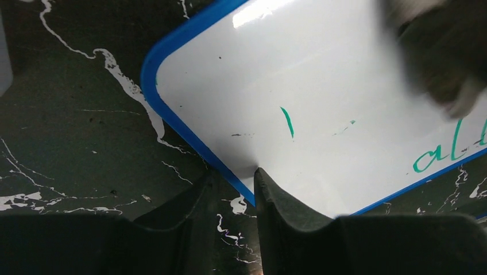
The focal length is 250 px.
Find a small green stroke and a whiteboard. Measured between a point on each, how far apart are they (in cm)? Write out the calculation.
Small green stroke: at (288, 118), depth ~ 13.2 cm
Whiteboard: at (276, 85), depth ~ 11.7 cm
Gap in the image plane ~ 1.7 cm
Depth gap = 13.2 - 11.7 = 1.5 cm
Distance = sqrt(gap in the image plane**2 + depth gap**2) = sqrt(1.7**2 + 1.5**2) = 2.3 cm
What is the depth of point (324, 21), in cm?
10.3
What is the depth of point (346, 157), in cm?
16.7
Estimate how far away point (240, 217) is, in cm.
19.0
